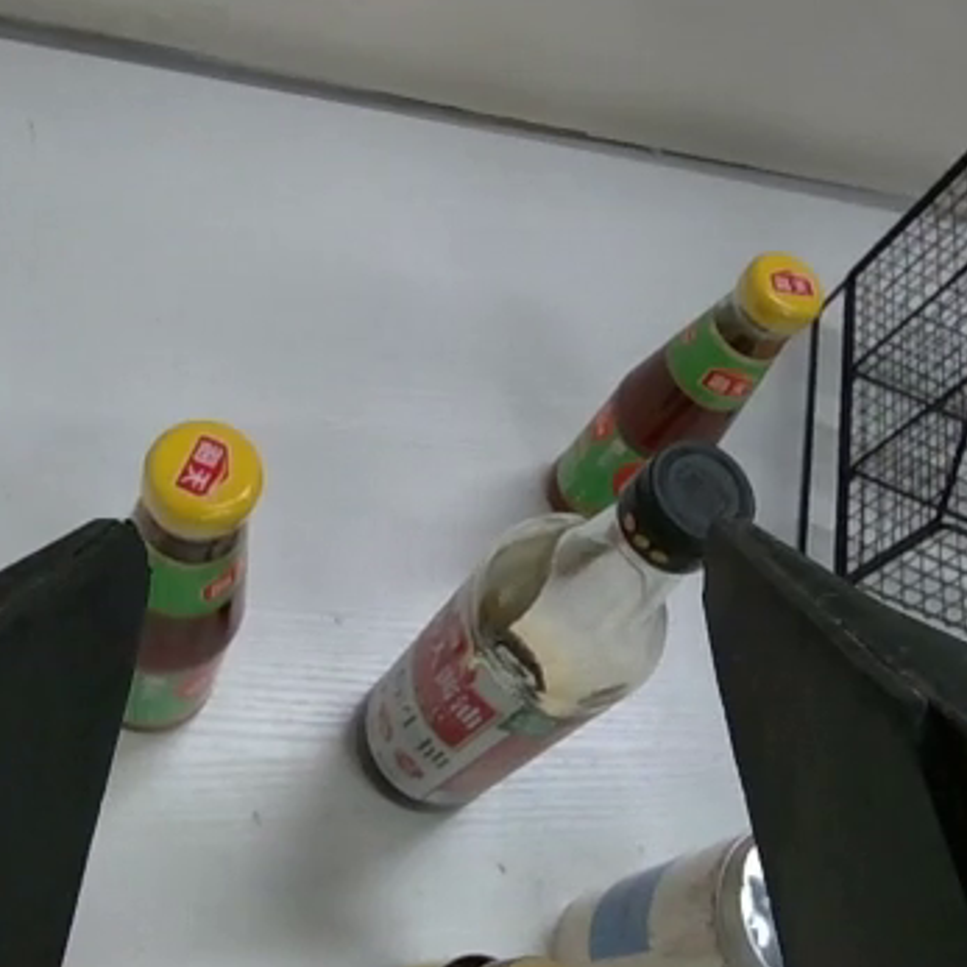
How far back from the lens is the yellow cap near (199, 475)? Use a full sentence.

Measured from the camera, the yellow cap near (199, 475) is 30.0 centimetres away.

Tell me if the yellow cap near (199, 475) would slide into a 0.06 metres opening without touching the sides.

Yes

